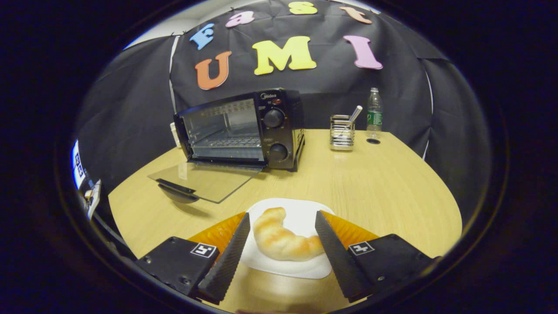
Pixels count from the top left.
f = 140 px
Question: Is the table seen at (392, 187) farther from the camera than the surface at (367, 166)? Write 1 for yes and 0 for no.
Answer: 0

Question: So how far away from us is the electric oven seen at (239, 128) in this picture?
Answer: Roughly 50.0 centimeters.

Question: Depth comparison between the surface at (365, 80) and the croissant seen at (281, 240): which is farther?
Answer: It would be the surface at (365, 80).

Question: Estimate how far the white plate seen at (301, 218) lies from the croissant seen at (281, 240) in the physical scene.
Answer: Just about 6.2 centimeters.

